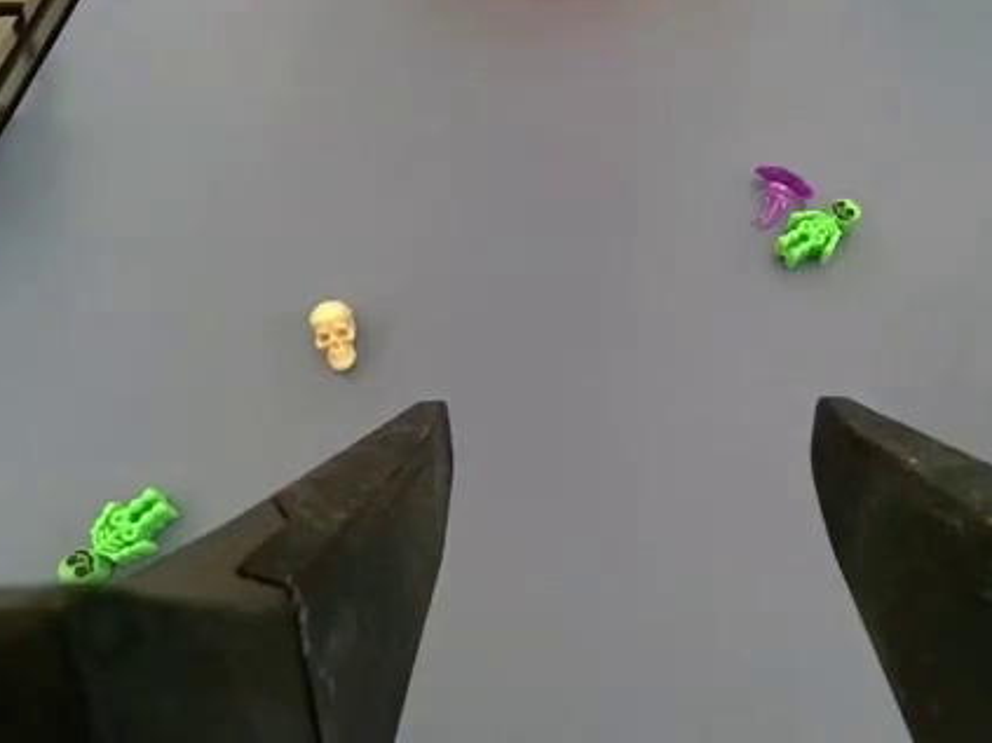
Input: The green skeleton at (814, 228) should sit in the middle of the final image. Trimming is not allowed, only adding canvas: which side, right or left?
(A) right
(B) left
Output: (A) right
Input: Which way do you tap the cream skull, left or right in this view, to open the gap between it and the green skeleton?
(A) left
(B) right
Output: (A) left
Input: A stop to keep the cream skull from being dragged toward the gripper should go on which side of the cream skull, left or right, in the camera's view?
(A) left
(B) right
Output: (B) right
